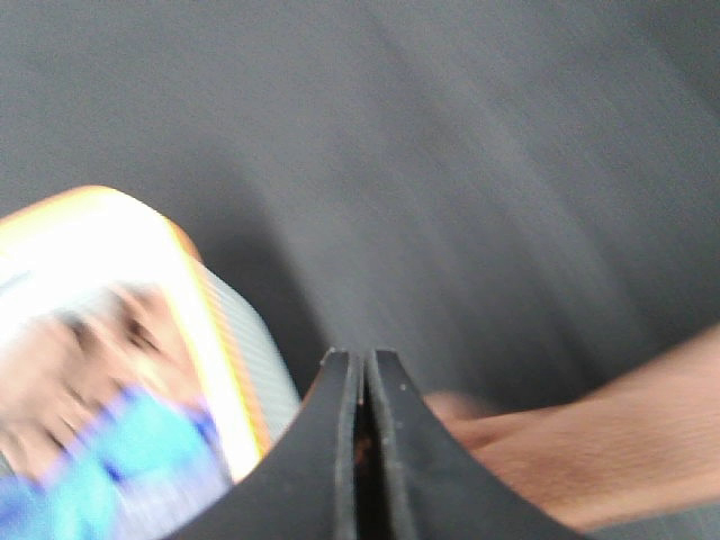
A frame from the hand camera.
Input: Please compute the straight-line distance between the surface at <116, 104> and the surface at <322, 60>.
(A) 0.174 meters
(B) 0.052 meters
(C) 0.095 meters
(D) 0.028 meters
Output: (A)
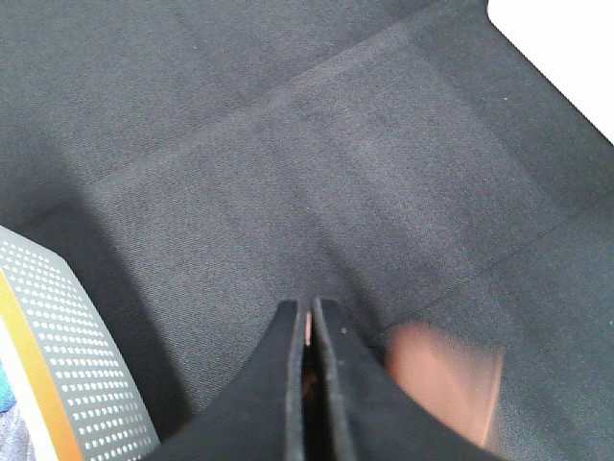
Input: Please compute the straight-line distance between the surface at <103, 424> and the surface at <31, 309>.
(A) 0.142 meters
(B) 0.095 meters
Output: (B)
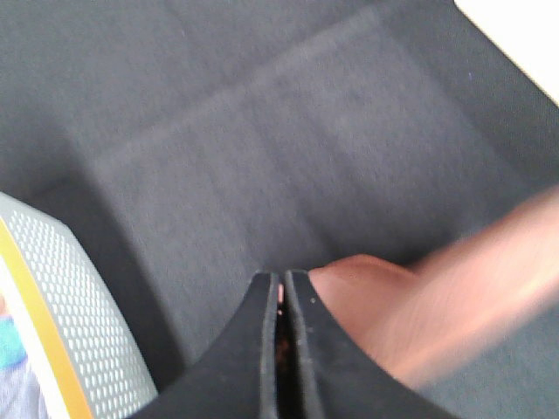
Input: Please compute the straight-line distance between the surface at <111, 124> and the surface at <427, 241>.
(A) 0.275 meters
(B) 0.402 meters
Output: (B)
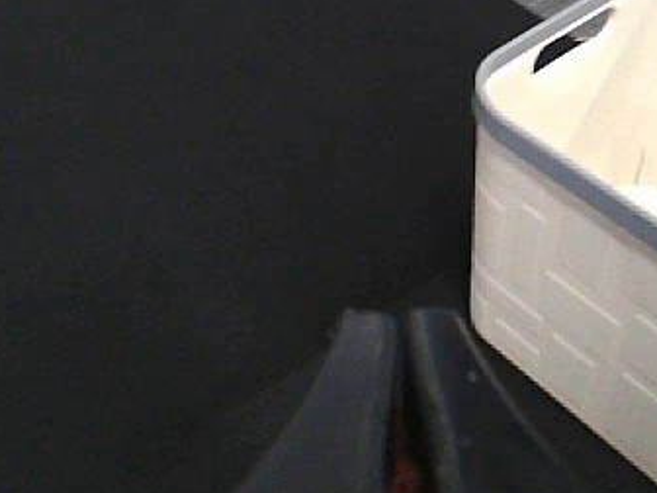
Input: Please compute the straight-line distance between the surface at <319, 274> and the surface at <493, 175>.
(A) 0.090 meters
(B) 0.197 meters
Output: (B)
